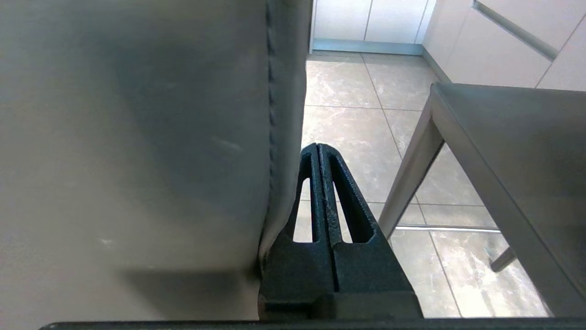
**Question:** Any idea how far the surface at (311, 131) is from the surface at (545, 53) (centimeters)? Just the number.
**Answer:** 91

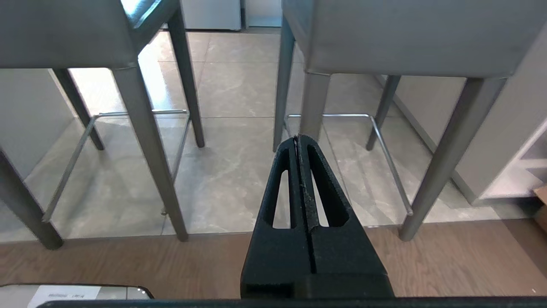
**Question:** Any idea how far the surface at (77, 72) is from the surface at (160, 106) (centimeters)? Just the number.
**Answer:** 63

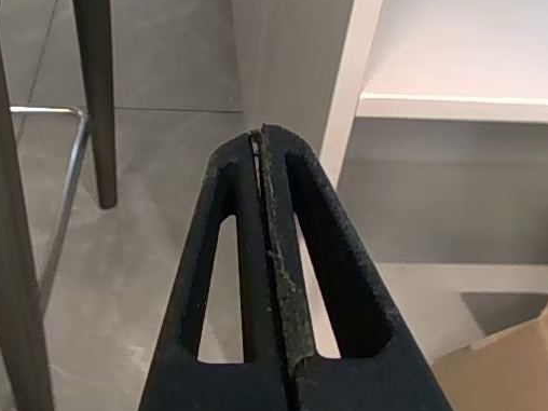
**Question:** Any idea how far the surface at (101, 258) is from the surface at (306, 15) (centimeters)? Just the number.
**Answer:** 52

